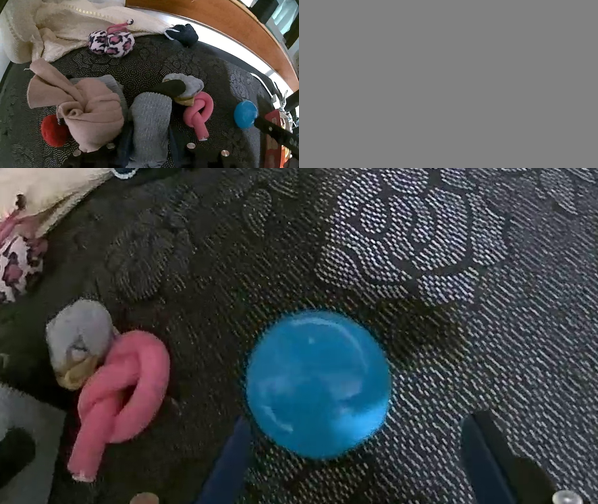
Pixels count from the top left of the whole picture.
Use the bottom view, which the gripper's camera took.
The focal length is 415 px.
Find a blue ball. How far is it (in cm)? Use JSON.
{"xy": [319, 383], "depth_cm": 13.2}
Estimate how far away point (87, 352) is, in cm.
18.3
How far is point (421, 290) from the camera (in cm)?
18.5
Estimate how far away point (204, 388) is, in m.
0.189
